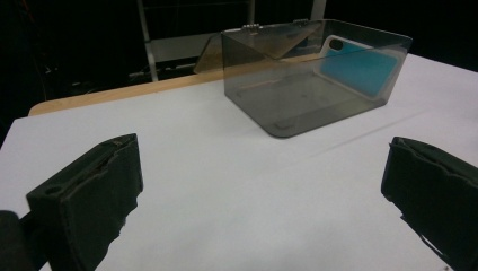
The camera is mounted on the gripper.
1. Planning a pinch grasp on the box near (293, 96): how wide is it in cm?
26.1 cm.
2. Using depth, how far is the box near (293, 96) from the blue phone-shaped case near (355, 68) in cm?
9.5 cm.
